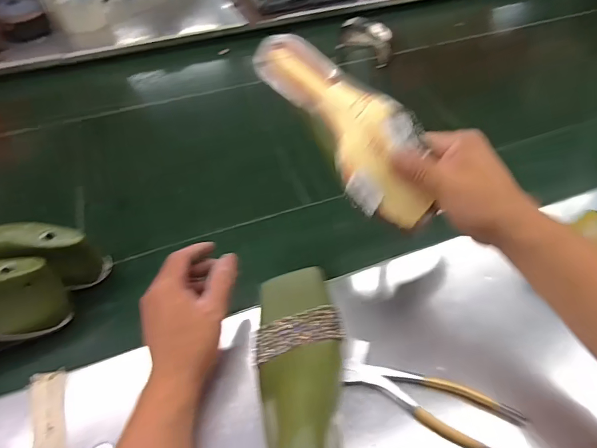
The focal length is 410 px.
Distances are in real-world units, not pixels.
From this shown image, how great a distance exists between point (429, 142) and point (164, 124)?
67.4cm

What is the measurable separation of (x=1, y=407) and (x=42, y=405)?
10.7 cm

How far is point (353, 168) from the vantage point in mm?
357

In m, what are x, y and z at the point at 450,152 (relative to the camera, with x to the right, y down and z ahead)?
(0.130, -0.061, 0.340)

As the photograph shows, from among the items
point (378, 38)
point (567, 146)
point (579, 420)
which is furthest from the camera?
point (567, 146)

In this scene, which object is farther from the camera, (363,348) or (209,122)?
(209,122)

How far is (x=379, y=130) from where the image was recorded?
1.155ft

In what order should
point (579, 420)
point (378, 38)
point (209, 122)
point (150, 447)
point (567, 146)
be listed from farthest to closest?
point (567, 146)
point (209, 122)
point (378, 38)
point (579, 420)
point (150, 447)

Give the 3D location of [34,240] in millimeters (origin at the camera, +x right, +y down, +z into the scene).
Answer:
(-284, 17, 466)

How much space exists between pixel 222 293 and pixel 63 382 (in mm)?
187

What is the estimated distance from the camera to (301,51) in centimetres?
40.7

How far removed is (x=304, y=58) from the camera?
405mm

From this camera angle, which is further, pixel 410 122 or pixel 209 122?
pixel 209 122

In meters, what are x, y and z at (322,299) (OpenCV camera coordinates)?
(0.025, 0.071, 0.393)

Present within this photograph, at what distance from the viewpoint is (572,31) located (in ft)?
3.475

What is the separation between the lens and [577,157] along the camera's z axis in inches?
48.13

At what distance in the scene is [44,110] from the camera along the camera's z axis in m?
1.070

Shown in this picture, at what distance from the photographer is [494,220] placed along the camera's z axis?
1.076 ft

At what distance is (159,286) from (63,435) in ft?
0.527

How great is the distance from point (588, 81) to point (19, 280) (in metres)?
1.351

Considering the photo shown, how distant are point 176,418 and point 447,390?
24.9 centimetres

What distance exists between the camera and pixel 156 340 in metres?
0.386

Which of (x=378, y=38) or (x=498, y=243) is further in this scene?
(x=378, y=38)
